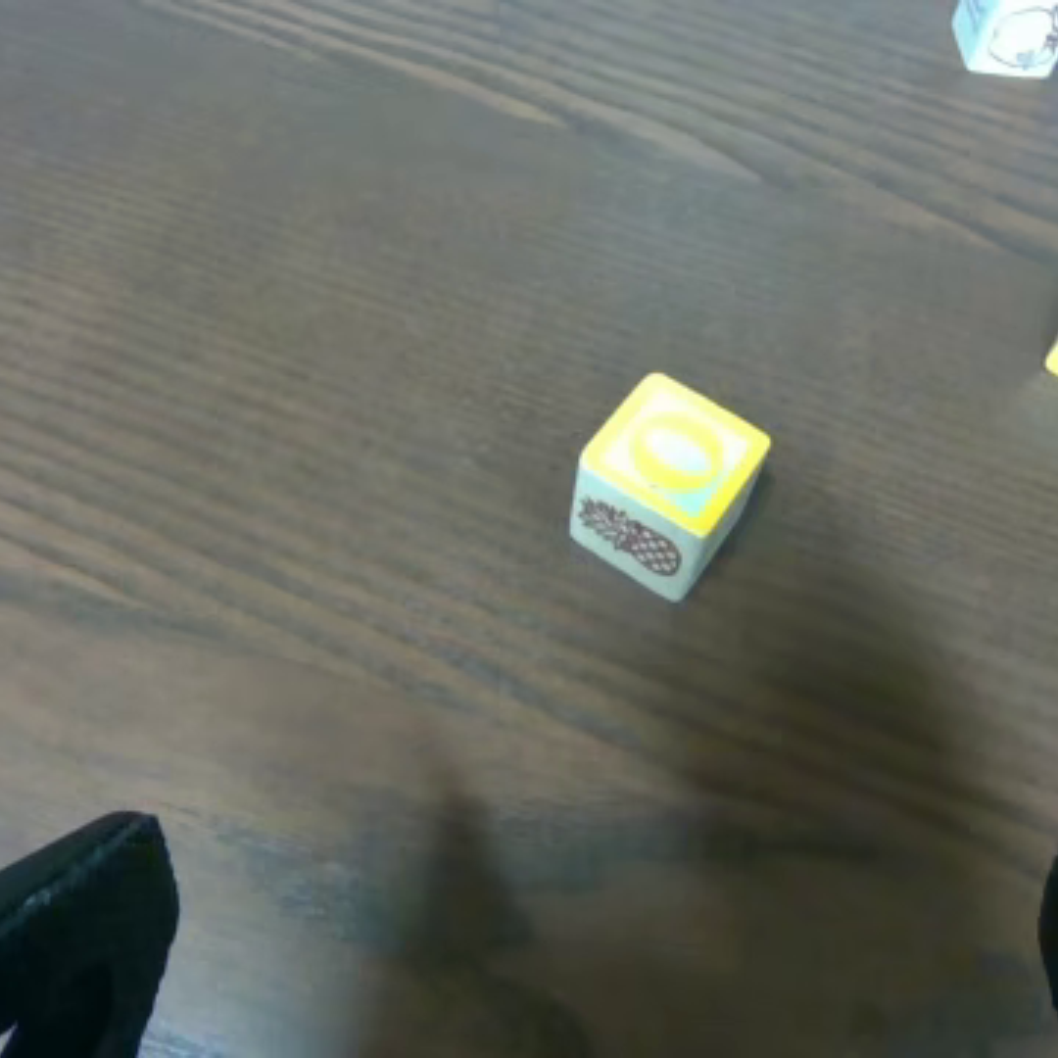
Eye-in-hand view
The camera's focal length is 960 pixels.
The block seen at 674,454 and the cream cube seen at 1027,54 sit about 0.230 m from each other.
Of the cream cube seen at 1027,54 and the block seen at 674,454, the shallower in depth is the block.
Width-wise, the block seen at 674,454 comes in at 0.031 m.
